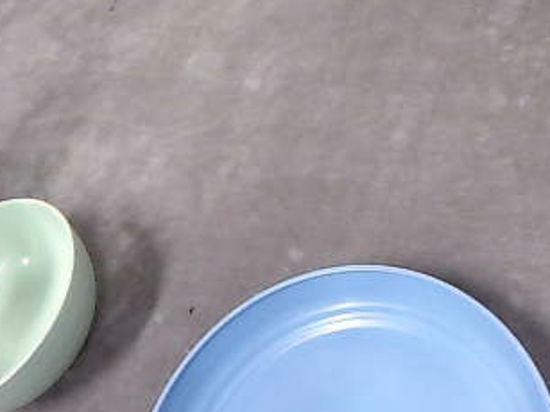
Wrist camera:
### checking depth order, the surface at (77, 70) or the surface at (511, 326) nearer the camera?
the surface at (511, 326)

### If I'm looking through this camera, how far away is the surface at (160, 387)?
about 44 cm

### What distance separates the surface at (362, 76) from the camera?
about 49 cm

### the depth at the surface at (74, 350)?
about 46 cm

